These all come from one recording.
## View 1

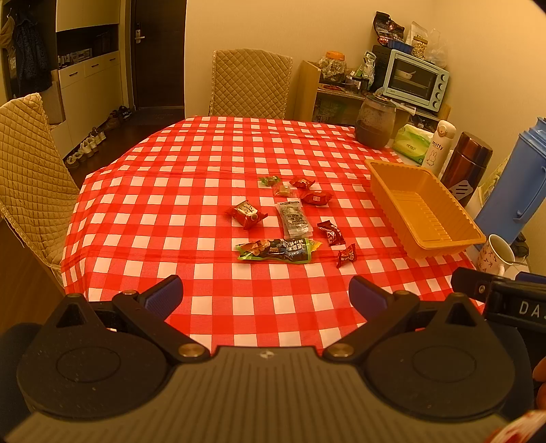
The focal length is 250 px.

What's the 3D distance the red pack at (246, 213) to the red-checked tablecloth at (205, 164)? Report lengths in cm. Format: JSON {"value_cm": 22.1}
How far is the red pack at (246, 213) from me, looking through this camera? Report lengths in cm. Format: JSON {"value_cm": 41.8}
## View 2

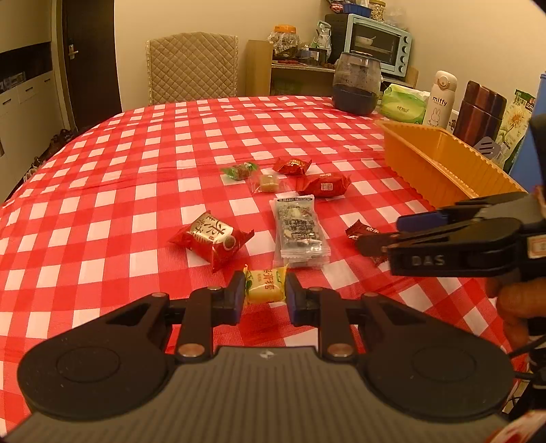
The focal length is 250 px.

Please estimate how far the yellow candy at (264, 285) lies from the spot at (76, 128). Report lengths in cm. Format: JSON {"value_cm": 335.8}
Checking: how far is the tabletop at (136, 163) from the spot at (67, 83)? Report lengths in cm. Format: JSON {"value_cm": 301.4}
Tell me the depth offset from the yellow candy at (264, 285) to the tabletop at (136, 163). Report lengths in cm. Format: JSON {"value_cm": 19.4}
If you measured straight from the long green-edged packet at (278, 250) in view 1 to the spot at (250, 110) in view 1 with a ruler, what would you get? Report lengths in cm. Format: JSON {"value_cm": 115.3}
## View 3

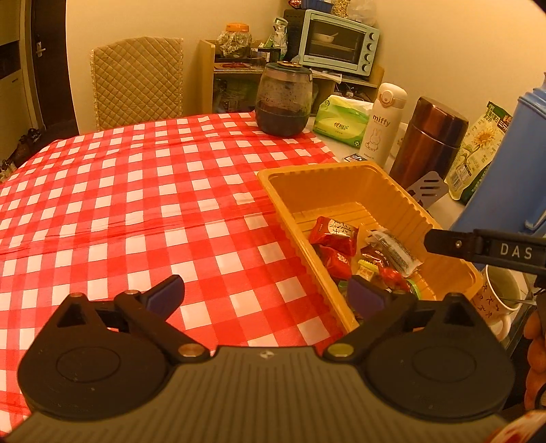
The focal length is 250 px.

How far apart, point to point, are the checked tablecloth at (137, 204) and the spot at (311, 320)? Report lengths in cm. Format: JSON {"value_cm": 28.9}
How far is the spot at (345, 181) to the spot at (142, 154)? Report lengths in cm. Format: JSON {"value_cm": 37.5}
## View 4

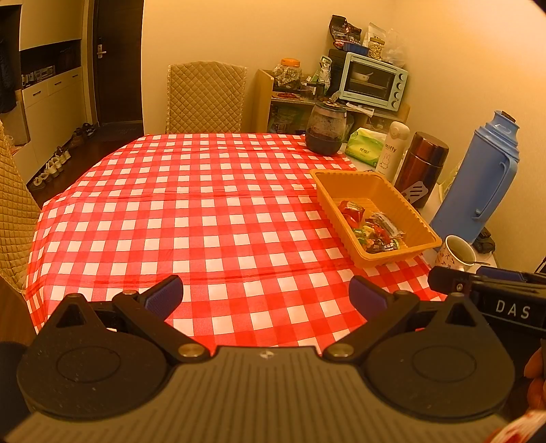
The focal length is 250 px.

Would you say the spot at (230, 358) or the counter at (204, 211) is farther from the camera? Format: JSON {"value": "counter at (204, 211)"}
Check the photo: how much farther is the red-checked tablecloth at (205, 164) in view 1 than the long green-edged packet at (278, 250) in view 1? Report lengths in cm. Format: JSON {"value_cm": 19.3}
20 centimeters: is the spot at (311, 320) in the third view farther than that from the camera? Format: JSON {"value": true}
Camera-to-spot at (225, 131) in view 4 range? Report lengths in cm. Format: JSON {"value_cm": 137.8}
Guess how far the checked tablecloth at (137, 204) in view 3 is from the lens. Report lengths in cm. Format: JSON {"value_cm": 34.7}
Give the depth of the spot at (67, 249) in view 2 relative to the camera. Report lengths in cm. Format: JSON {"value_cm": 20.6}
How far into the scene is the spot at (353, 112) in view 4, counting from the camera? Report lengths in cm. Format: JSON {"value_cm": 136.1}
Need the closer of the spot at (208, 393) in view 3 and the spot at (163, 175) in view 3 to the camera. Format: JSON {"value": "spot at (208, 393) in view 3"}
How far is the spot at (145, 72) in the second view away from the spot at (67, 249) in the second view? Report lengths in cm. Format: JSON {"value_cm": 127.7}
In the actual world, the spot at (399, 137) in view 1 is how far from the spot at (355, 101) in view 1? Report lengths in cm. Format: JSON {"value_cm": 90.4}
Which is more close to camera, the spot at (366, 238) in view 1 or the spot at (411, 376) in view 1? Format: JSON {"value": "spot at (411, 376) in view 1"}
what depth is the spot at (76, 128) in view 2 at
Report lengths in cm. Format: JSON {"value_cm": 233.1}
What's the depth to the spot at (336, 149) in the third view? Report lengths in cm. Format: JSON {"value_cm": 56.4}
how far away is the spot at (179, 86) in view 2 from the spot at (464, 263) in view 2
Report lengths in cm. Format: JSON {"value_cm": 121.4}
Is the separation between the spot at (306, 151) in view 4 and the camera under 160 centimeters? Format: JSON {"value": true}
